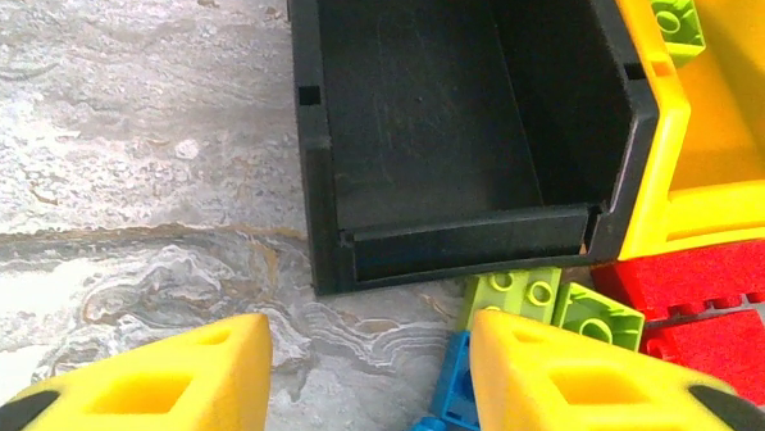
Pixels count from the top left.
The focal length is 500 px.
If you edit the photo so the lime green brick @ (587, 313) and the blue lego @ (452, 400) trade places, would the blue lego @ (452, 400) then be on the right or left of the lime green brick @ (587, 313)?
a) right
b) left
a

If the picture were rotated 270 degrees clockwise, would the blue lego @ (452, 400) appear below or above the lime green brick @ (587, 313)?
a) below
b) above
a

